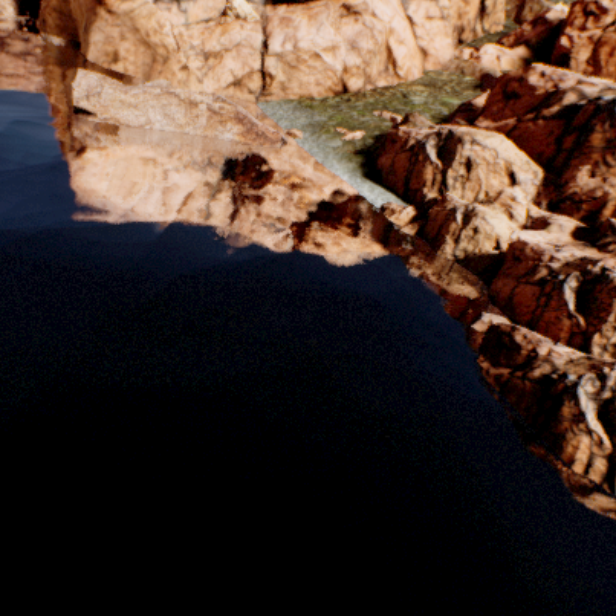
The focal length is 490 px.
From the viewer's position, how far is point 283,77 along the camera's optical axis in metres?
40.5

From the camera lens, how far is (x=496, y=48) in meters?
50.5

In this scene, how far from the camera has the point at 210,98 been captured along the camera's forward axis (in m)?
28.6

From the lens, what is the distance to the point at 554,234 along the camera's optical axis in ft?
74.0

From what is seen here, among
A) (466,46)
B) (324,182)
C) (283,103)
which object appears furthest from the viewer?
(466,46)

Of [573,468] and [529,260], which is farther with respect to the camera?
[529,260]

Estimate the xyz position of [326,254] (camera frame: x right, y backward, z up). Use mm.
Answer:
(654, -19652, 2138)

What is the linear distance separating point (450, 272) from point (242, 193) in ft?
32.7

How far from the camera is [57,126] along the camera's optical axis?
23391 mm

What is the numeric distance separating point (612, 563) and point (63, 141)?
24.7 meters

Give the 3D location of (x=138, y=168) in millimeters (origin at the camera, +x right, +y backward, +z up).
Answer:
(-7809, -21678, 6364)

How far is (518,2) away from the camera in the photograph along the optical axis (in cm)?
6126

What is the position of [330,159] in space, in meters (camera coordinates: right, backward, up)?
(1.32, -30.93, 9.32)

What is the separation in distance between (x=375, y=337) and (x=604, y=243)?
11.8m

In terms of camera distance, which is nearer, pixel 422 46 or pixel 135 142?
pixel 135 142

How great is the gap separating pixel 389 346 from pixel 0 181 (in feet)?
49.5

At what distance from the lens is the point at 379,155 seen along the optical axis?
100ft

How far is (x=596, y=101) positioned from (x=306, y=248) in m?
16.7

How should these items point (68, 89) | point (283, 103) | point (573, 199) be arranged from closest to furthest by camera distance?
point (573, 199) → point (68, 89) → point (283, 103)

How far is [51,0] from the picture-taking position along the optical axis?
40.9m

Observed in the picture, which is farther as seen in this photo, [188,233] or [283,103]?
[283,103]

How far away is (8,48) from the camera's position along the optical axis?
111 ft

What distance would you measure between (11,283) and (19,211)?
4.39 metres
